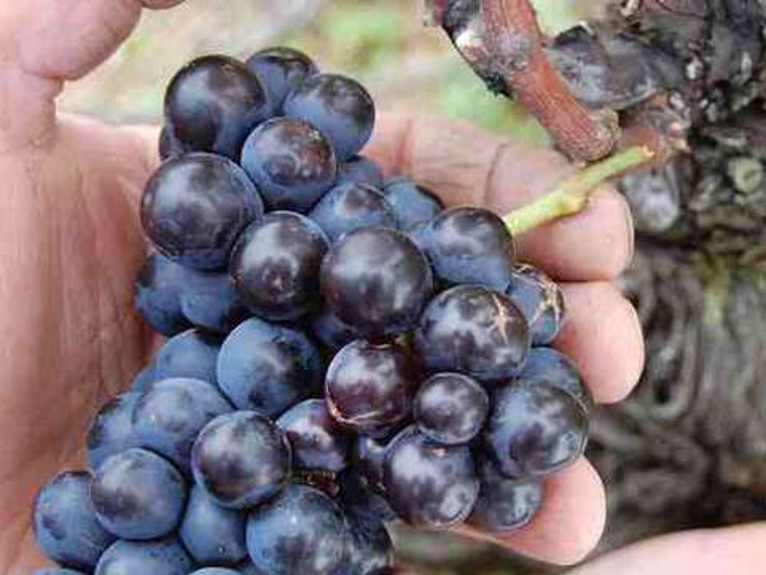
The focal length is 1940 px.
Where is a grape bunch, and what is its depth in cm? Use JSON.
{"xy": [285, 411], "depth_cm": 28.5}
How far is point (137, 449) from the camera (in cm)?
28.1
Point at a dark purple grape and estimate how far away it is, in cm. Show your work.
Location: (198, 209)
Opposite edges: (150, 239), (249, 179)
Apparent size = √((249 − 150)² + (239 − 179)²) = 116 px
Actual size ≈ 1.7 cm
Distance from the camera = focal length × actual size / apparent size = 1940 × 1.7 / 116 = 28.4 cm
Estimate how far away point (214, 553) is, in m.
0.28
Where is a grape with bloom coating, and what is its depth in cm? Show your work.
Location: (473, 335)
Opposite edges: (419, 324), (529, 346)
Apparent size = √((529 − 419)² + (346 − 324)²) = 112 px
Actual size ≈ 1.6 cm
Distance from the camera = focal length × actual size / apparent size = 1940 × 1.6 / 112 = 27.7 cm
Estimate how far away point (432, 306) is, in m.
0.28
